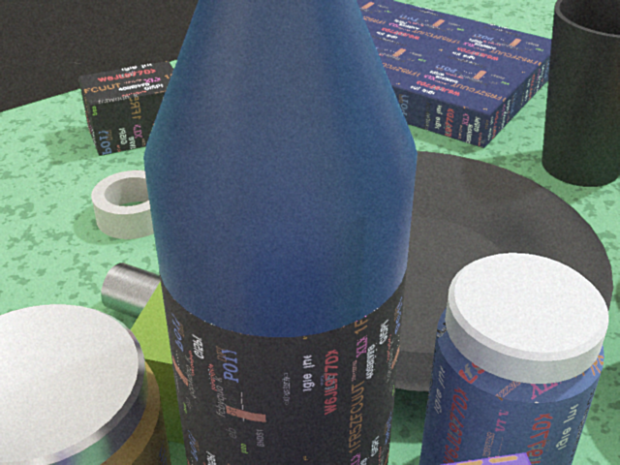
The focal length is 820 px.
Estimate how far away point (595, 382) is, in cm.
28.6
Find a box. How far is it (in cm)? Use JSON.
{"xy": [124, 105], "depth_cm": 55.6}
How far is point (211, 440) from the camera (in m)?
0.259
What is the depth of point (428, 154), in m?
0.528
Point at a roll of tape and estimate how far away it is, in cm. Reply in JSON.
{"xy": [121, 195], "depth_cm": 52.1}
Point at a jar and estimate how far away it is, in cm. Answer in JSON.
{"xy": [513, 362], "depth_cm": 27.0}
